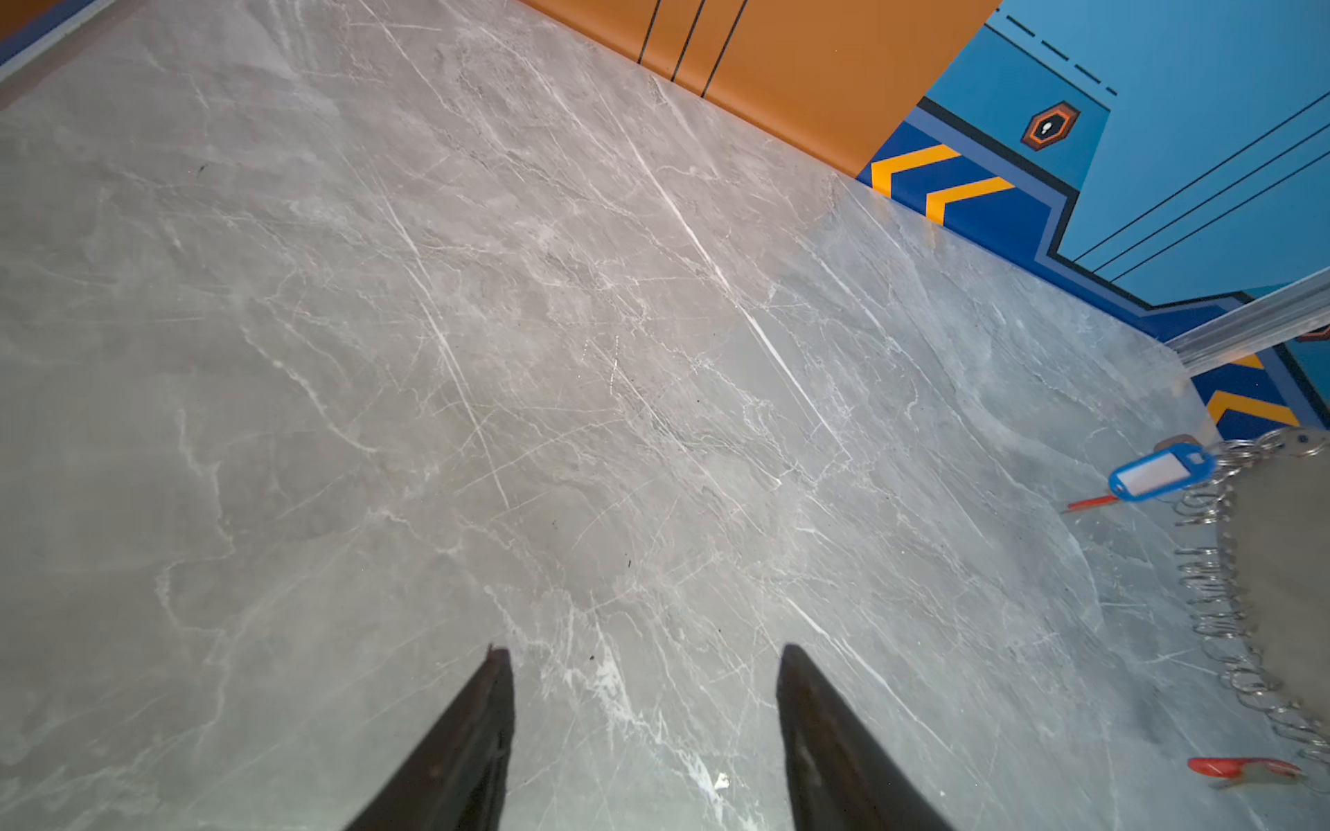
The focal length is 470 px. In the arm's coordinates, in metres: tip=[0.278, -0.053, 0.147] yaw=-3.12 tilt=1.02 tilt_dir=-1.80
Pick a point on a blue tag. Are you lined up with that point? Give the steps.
Blue tag: pixel (1157, 471)
Where the gripper would land, going straight down: (527, 681)
Error right in the image: about 0.365 m
Error up in the image: about 0.105 m
Image right, in the arm's axes = (cos(yaw), sin(yaw)) = (cos(-3.12), sin(-3.12)) = (-1.000, -0.022)
Image up, in the arm's axes = (-sin(yaw), cos(yaw)) = (0.022, -1.000)
Move = error right * image right + error up * image up = 0.365 * (-1.000, -0.022) + 0.105 * (0.022, -1.000) = (-0.363, -0.113) m
Goal = tip + move = (0.278, -0.053) + (-0.363, -0.113) = (-0.085, -0.166) m
Length of the move = sqrt((-0.363)^2 + (-0.113)^2) = 0.380 m
Lined up (within 0.02 m)? 0.380 >= 0.02, so no
